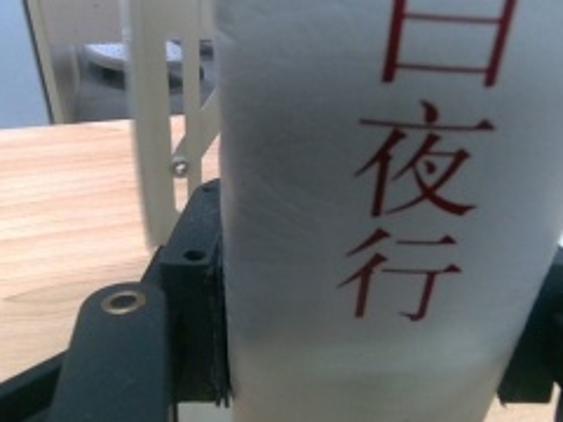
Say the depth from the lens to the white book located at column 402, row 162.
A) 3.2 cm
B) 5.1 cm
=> B) 5.1 cm
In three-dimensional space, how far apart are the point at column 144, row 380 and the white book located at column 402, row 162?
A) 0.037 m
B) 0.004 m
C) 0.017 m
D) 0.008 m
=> A) 0.037 m
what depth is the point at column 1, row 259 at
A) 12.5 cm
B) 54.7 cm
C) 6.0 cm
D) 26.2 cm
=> D) 26.2 cm
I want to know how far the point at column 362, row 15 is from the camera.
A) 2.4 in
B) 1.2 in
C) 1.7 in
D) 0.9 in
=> C) 1.7 in
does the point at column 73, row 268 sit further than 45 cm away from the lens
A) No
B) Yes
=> A) No
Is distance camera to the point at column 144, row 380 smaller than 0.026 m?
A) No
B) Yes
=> A) No
